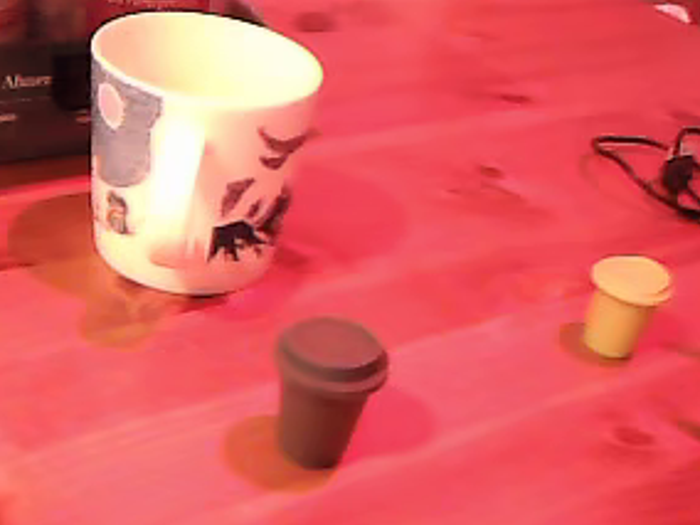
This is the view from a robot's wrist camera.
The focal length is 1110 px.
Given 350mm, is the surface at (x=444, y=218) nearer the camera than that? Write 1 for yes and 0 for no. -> 0
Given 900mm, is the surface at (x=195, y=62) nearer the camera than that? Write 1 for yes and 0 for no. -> 1
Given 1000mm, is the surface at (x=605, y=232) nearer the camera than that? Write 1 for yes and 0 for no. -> 1
